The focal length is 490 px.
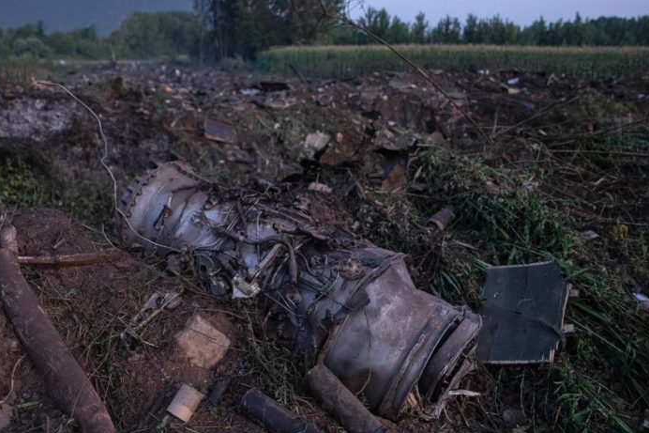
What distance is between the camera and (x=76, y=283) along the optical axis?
3.35 metres

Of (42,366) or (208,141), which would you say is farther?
(208,141)

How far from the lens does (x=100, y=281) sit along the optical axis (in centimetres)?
339

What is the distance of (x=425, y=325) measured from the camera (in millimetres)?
2976

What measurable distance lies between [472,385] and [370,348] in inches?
37.7

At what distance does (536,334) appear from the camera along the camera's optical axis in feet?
11.3

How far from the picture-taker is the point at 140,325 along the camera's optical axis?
3.07 metres

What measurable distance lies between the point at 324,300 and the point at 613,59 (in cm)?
1648

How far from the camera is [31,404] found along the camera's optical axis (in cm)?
252

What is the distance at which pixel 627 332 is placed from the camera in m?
3.62

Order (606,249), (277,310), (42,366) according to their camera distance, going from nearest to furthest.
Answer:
1. (42,366)
2. (277,310)
3. (606,249)

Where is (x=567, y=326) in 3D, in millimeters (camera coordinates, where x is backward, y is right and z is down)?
(-3533, 1663, 761)

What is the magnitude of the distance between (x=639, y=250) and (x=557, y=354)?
1.85m

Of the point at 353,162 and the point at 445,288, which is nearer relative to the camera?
the point at 445,288

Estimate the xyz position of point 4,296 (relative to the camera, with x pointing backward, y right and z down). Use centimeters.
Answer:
(-285, -200, 50)

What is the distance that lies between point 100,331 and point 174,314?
48 cm

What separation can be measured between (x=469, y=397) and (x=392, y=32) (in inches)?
809

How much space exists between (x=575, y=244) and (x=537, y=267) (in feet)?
2.80

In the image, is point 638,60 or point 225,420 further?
point 638,60

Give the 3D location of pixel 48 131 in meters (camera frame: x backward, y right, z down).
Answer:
(-5.94, -3.54, -1.08)

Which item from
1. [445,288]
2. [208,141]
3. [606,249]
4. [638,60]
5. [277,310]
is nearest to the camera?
[277,310]

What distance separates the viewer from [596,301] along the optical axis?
12.5 ft

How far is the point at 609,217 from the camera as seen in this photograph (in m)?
5.31
